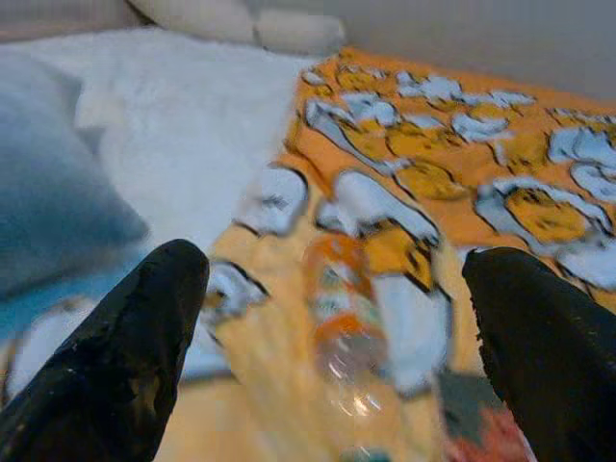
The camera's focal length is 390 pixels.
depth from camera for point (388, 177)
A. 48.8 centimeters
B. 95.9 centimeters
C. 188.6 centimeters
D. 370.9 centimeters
A
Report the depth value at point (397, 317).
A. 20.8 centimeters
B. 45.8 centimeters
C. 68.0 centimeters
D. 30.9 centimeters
D
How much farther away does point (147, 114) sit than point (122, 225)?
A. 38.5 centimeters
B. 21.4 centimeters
A
